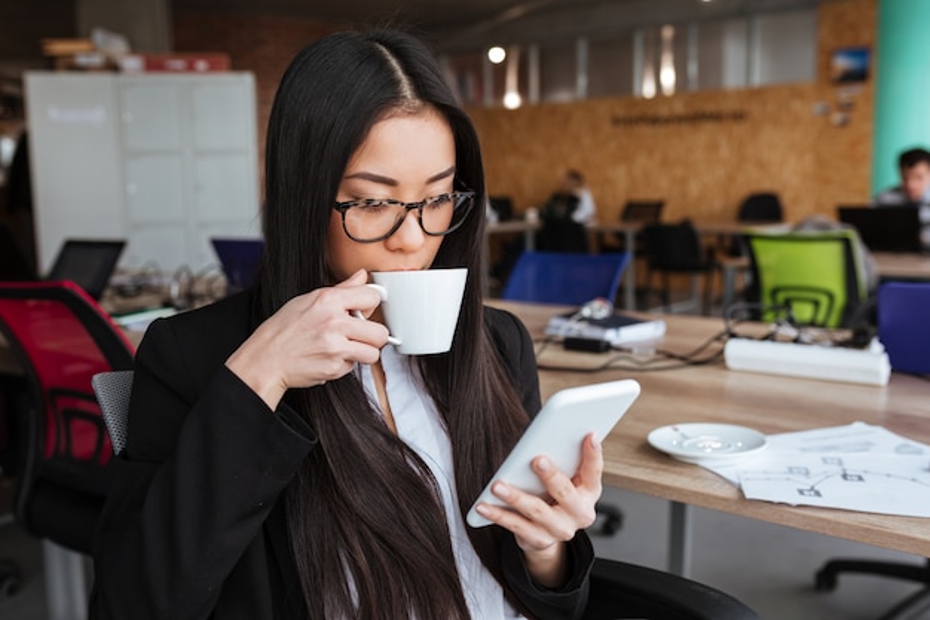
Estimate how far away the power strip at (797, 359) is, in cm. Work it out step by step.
Endpoints: (724, 349), (890, 364)
Actual size ≈ 33.4 cm
Size in the image = √((890 - 724)² + (364 - 349)²) = 167 px
Focal length ≈ 870 px
Depth = focal length × actual size / size in the image = 870 × 33.4 / 167 = 174.0 cm
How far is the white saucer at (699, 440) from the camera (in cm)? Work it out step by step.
Endpoints: (646, 440), (766, 440)
Actual size ≈ 18.2 cm
Size in the image = 766 - 646 = 120 px
Depth = focal length × actual size / size in the image = 870 × 18.2 / 120 = 131.9 cm
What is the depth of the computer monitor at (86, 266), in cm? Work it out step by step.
Endpoints: (123, 240), (96, 300)
Actual size ≈ 22.1 cm
Size in the image = √((123 - 96)² + (300 - 240)²) = 66 px
Depth = focal length × actual size / size in the image = 870 × 22.1 / 66 = 291.3 cm
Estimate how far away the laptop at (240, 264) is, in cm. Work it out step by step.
Endpoints: (236, 238), (236, 291)
Actual size ≈ 19.9 cm
Size in the image = 291 - 238 = 53 px
Depth = focal length × actual size / size in the image = 870 × 19.9 / 53 = 326.7 cm
